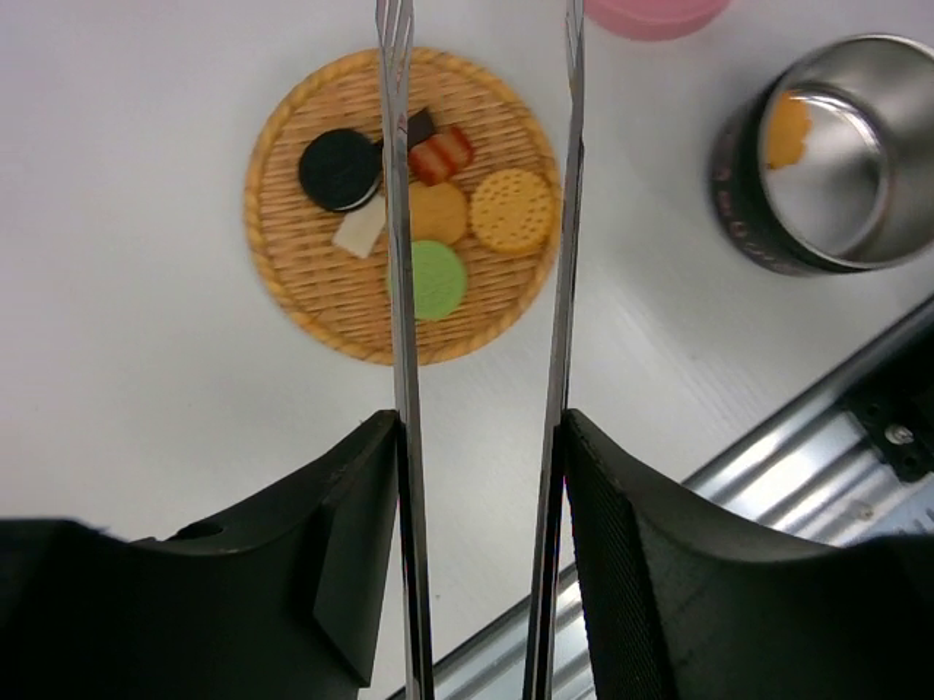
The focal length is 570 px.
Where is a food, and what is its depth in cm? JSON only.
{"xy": [514, 203], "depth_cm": 31.5}
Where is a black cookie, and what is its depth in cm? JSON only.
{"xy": [339, 166], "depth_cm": 30.8}
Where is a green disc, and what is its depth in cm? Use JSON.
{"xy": [440, 273], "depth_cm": 31.9}
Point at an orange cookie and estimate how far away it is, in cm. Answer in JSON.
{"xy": [790, 124], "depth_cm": 32.7}
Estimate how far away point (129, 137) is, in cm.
33.3
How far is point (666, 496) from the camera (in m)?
0.089
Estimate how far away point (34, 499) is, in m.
0.338
